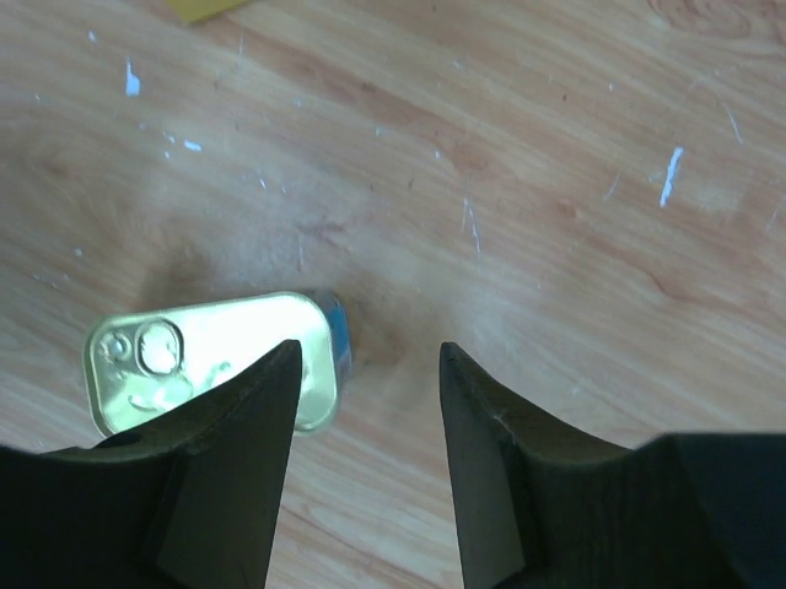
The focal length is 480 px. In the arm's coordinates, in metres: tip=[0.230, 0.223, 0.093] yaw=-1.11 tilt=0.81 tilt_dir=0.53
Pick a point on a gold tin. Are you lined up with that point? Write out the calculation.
Gold tin: at (149, 361)
Where the gripper would land, going straight down: (387, 323)
Gap right in the picture ≈ -0.090 m
Gap up in the picture ≈ -0.010 m
Picture right, in the arm's axes = (cos(yaw), sin(yaw)) = (cos(-1.11), sin(-1.11)) = (0.445, -0.896)
Picture up, in the arm's axes = (-sin(yaw), cos(yaw)) = (0.896, 0.445)
Move = gap right · picture right + gap up · picture up = -0.090 · (0.445, -0.896) + (-0.010) · (0.896, 0.445) = (-0.049, 0.076) m
Goal = tip + move = (0.230, 0.223) + (-0.049, 0.076) = (0.181, 0.299) m
Length of the move = √((-0.049)² + 0.076²) = 0.090 m
Lined up (within 0.02 m)? 0.090 ≥ 0.02, so no
